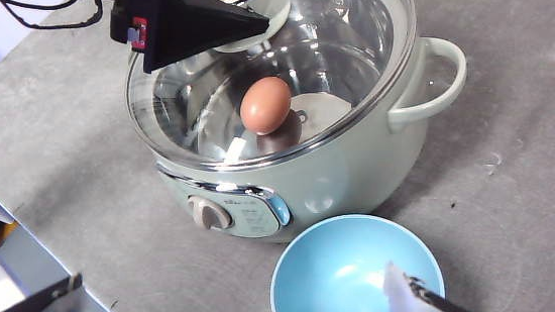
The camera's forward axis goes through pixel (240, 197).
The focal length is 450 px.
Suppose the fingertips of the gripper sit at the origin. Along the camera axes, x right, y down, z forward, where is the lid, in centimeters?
[9.6, -16.7, 30.2]

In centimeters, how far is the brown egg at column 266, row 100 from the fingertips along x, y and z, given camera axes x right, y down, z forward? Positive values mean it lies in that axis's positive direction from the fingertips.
[2.4, -11.2, 26.8]

